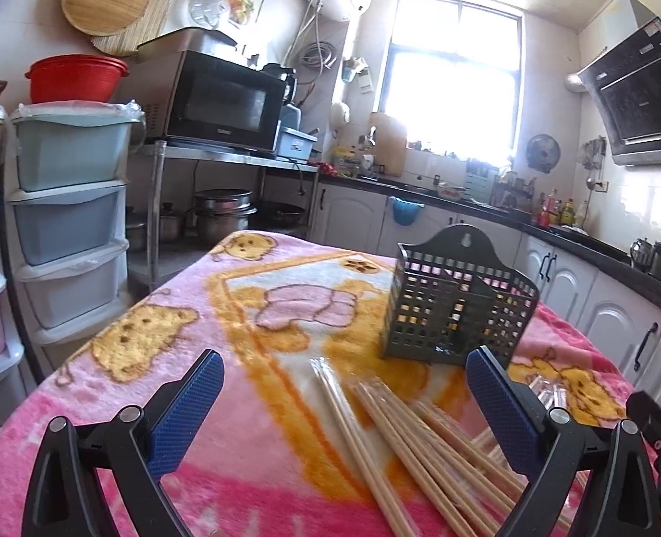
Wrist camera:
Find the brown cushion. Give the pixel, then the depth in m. Not found.
Locate the microwave with one point. (221, 102)
Which is farther away in this picture, the spot at pixel (352, 342) or the dark green perforated utensil holder? The spot at pixel (352, 342).
Assess if the spot at pixel (224, 47) is at a larger distance from the camera than the pink blanket-covered table near (116, 393). Yes or no? Yes.
